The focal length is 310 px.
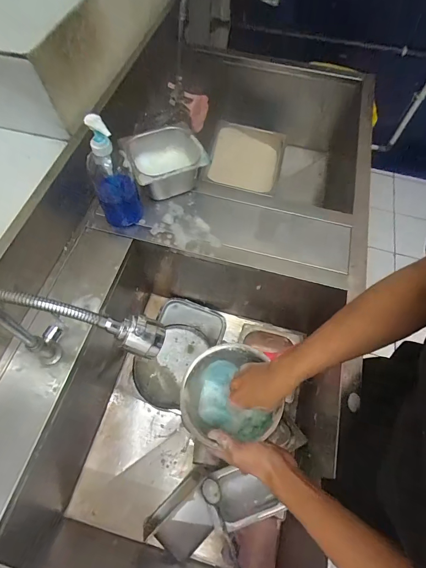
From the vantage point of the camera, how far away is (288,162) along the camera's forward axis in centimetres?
151.0

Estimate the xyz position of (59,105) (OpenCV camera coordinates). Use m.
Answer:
(-0.347, -0.403, 0.706)

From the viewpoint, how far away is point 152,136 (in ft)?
2.606

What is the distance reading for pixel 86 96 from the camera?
81.4 cm

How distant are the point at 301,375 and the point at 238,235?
40.5 centimetres

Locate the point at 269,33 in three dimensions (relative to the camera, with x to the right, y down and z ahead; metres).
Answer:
(0.412, -1.812, 2.263)

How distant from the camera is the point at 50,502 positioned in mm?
736

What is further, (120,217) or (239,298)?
(239,298)

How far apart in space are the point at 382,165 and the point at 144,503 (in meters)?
2.400

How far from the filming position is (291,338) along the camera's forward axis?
2.879 ft

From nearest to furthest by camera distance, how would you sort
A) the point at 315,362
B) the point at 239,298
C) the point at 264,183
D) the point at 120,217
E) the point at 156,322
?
the point at 156,322, the point at 315,362, the point at 120,217, the point at 239,298, the point at 264,183

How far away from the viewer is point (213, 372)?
2.015 ft

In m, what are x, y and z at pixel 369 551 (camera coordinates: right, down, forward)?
(0.170, 0.291, 0.341)

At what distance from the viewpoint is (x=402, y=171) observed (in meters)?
2.219

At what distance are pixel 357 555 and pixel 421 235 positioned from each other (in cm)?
195.2

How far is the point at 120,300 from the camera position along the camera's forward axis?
3.087ft

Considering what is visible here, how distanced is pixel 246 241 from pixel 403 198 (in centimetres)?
177.3

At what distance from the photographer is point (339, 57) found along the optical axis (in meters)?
2.084

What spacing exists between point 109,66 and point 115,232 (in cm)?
59.2

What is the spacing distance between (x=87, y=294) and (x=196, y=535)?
57.8cm

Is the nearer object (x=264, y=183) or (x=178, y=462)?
(x=178, y=462)

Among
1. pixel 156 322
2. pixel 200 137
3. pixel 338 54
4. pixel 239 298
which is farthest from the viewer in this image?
pixel 338 54

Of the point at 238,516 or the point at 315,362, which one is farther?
the point at 238,516
